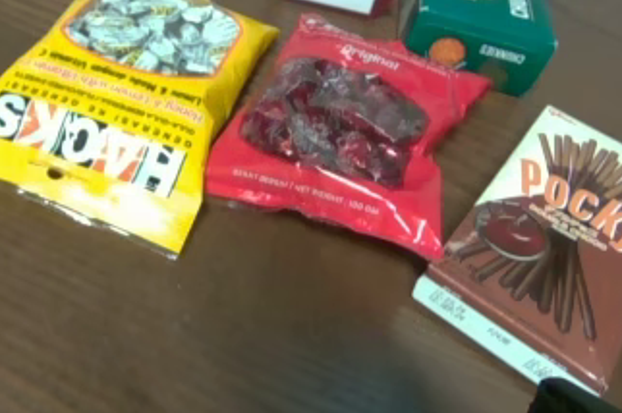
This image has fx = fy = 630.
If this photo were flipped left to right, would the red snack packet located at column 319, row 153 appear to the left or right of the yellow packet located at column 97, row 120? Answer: Left.
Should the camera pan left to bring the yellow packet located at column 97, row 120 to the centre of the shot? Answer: Yes.
